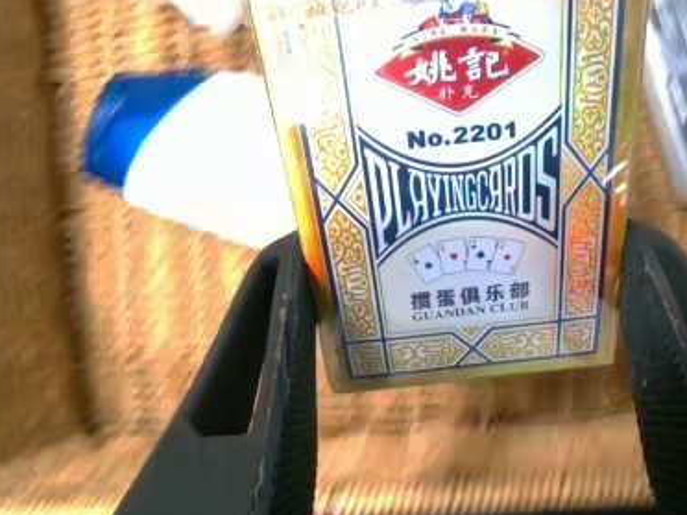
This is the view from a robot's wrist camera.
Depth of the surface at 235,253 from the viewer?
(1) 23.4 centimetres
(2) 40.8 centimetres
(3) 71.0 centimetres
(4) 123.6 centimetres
1
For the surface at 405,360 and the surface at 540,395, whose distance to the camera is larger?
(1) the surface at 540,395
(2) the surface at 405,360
1
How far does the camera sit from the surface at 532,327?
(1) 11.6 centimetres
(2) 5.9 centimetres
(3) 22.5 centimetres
1
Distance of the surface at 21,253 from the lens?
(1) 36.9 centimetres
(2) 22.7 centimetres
2
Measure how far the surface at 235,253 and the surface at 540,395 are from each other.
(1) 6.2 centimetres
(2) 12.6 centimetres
2
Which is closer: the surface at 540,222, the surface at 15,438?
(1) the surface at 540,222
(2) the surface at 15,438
1
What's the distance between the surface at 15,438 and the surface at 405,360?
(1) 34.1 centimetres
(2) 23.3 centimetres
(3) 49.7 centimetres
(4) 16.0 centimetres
4
